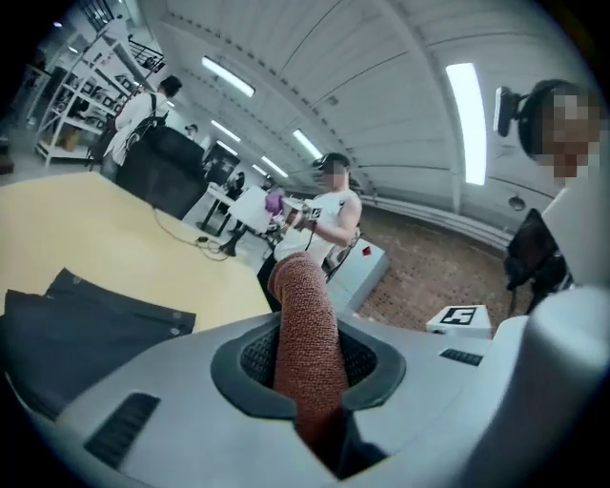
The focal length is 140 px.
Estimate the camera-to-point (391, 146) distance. ~1.82 m.
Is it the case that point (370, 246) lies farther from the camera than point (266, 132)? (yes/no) No.
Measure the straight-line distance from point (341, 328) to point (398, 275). ~2.80 m.
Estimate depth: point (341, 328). ~0.08 m.
